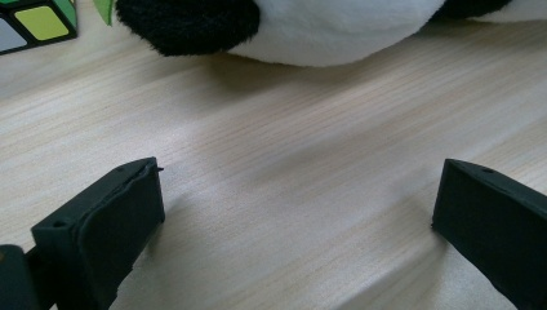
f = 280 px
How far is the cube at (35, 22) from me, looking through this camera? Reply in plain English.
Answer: In camera coordinates, the cube at (35, 22) has a depth of 4.8 inches.
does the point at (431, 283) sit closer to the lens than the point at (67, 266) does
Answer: no
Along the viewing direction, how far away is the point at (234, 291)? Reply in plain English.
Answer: From the lens, the point at (234, 291) is about 3.4 inches away.
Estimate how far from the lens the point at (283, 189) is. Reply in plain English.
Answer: The estimated depth of the point at (283, 189) from the camera is 4.0 inches.
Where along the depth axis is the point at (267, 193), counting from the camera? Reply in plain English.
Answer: Along the camera's viewing axis, the point at (267, 193) is 4.0 inches out.
